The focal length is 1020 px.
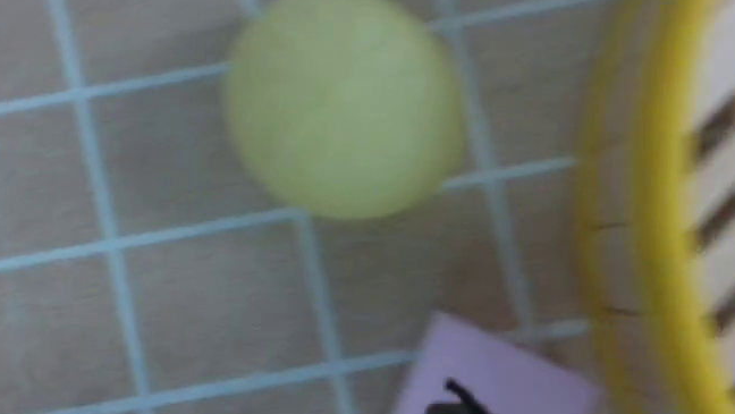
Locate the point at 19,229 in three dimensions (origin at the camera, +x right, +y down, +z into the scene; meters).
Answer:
(-0.086, 0.006, 0.248)

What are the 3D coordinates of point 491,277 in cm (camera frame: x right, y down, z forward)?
(3.0, 1.7, 25.0)

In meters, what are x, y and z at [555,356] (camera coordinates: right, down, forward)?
(0.044, 0.036, 0.248)

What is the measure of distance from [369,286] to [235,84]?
59 millimetres

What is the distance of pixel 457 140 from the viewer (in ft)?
0.761

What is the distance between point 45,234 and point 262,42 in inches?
2.92

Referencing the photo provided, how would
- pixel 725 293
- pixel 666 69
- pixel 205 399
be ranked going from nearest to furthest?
pixel 666 69, pixel 725 293, pixel 205 399

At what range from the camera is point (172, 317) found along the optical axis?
9.73 inches

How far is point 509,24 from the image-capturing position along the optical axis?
0.843ft

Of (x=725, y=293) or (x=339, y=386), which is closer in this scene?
(x=725, y=293)

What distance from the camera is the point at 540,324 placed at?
24.9cm

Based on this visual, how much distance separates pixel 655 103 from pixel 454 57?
73 millimetres

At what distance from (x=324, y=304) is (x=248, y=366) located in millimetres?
24

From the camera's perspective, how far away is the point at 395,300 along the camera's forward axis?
24.9cm

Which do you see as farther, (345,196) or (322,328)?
(322,328)

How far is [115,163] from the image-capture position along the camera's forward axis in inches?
9.87

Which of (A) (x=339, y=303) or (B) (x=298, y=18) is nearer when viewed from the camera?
(B) (x=298, y=18)

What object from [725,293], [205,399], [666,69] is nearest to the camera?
[666,69]

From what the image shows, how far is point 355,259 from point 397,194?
0.031 metres

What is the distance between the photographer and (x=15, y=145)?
0.821 ft

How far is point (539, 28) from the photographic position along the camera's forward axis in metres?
0.257

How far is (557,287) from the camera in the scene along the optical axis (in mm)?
250

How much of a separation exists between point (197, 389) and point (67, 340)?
34 millimetres
